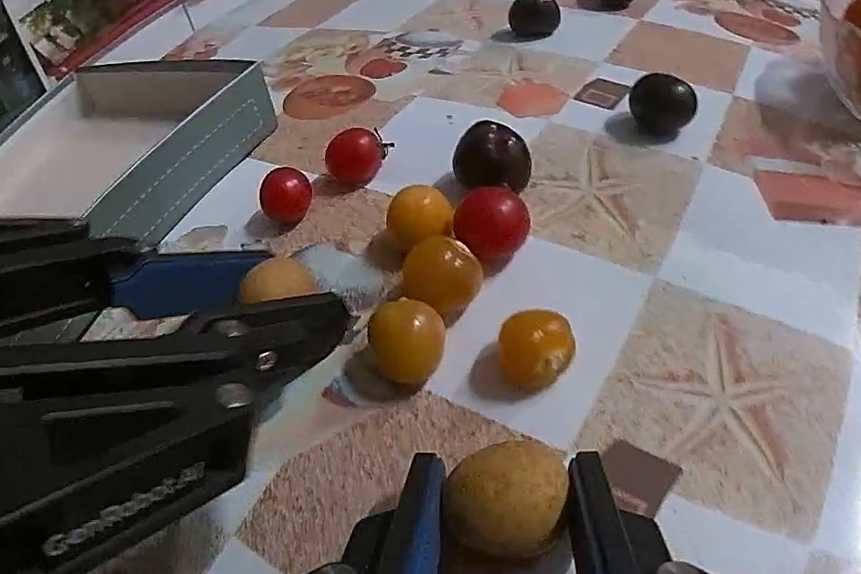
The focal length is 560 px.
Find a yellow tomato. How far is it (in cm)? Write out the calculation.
Location: (417, 211)
Endpoints: (386, 227), (448, 200)
Size in the image = sqrt((448 - 386)^2 + (227 - 200)^2) = 68 px
Physical size ≈ 2.1 cm
Depth = focal length * physical size / size in the image = 560 * 2.1 / 68 = 17.3 cm
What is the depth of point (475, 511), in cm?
10.7
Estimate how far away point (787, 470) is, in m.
0.126
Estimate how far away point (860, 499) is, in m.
0.119
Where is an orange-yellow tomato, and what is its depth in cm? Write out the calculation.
Location: (534, 343)
Endpoints: (536, 310), (536, 390)
Size in the image = 390 - 310 = 80 px
Physical size ≈ 2.0 cm
Depth = focal length * physical size / size in the image = 560 * 2.0 / 80 = 14.0 cm
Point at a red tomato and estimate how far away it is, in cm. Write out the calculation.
Location: (494, 223)
Endpoints: (465, 197), (520, 247)
Size in the image = sqrt((520 - 465)^2 + (247 - 197)^2) = 74 px
Physical size ≈ 2.2 cm
Depth = focal length * physical size / size in the image = 560 * 2.2 / 74 = 16.6 cm
